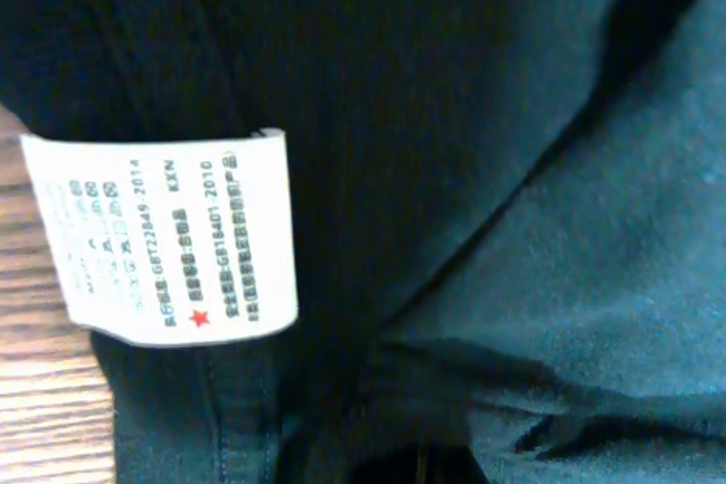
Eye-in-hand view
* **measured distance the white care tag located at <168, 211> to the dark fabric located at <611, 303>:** 6.5 centimeters
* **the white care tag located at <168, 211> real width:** 3.0 centimeters
